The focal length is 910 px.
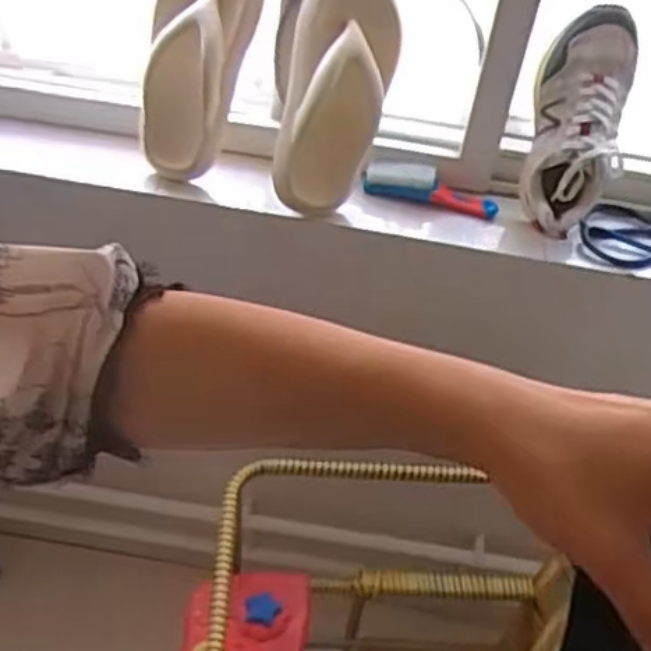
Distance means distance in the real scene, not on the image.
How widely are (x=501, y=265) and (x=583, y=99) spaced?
7.78 inches

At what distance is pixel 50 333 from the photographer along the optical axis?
384 millimetres

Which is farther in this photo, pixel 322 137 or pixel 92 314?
pixel 322 137

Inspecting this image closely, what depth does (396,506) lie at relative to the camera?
1.398 m

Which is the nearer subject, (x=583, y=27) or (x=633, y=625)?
(x=633, y=625)

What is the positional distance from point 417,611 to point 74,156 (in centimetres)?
94.8

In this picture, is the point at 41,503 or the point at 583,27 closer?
the point at 583,27

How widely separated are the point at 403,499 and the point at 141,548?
0.470 metres

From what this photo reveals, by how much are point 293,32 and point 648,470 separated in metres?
0.707

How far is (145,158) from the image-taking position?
1.023 m

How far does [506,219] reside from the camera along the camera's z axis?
3.428ft

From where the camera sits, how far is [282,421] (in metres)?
0.390

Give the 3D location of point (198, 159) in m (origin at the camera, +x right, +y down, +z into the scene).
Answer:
(-0.136, -0.178, 0.974)

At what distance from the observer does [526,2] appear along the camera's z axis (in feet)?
2.882

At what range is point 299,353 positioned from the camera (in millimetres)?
376

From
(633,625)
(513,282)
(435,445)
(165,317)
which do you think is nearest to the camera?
(633,625)

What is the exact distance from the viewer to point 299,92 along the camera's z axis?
3.075ft

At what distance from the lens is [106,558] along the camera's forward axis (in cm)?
157.6

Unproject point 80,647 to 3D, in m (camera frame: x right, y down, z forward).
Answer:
(-0.426, 0.558, 1.626)

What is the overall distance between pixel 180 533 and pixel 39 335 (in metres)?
1.094

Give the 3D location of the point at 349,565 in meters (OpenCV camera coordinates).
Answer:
(0.037, 0.370, 1.431)

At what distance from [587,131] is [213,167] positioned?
1.325 ft

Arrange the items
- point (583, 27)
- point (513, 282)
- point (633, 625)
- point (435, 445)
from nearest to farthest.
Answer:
1. point (633, 625)
2. point (435, 445)
3. point (583, 27)
4. point (513, 282)
